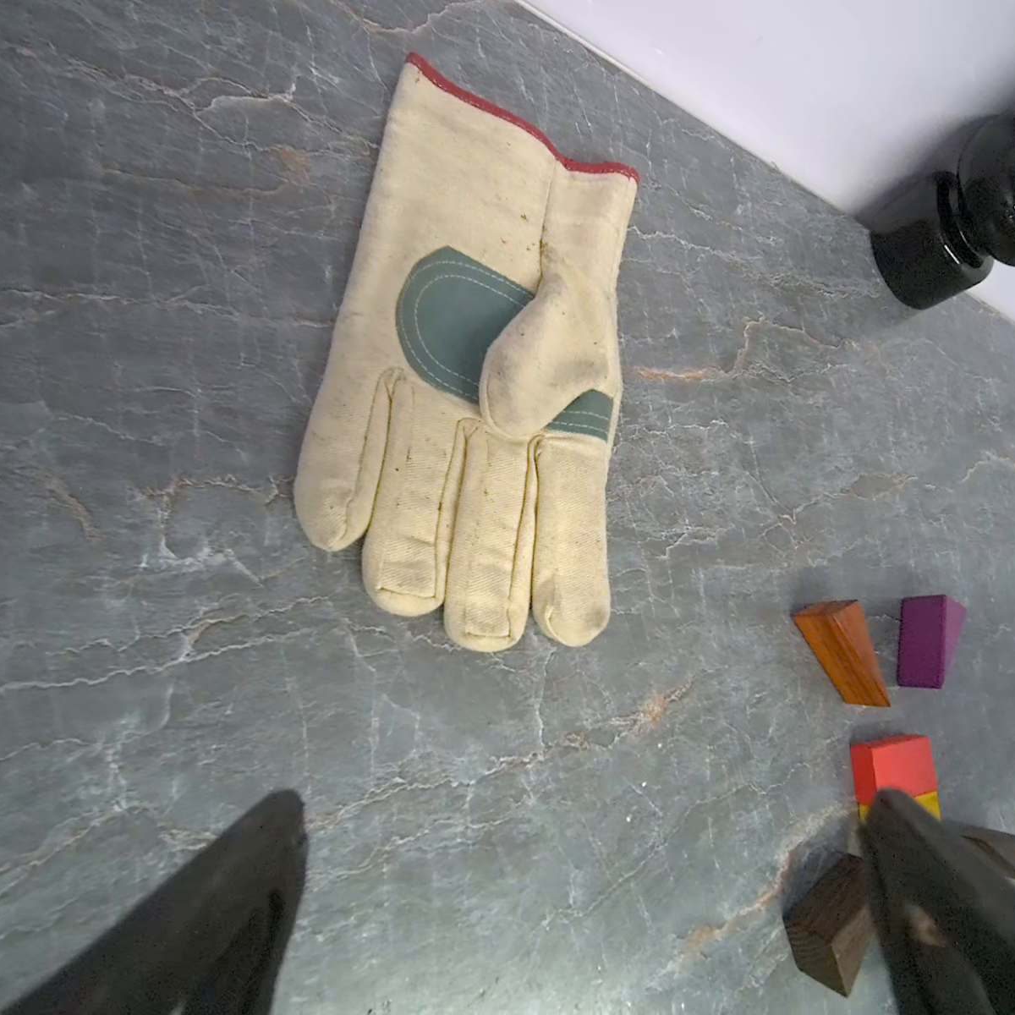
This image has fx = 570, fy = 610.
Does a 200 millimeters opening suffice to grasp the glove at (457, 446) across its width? yes
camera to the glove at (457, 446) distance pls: Estimated at 245 millimeters.
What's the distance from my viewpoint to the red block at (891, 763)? Somewhere near 338 millimeters.
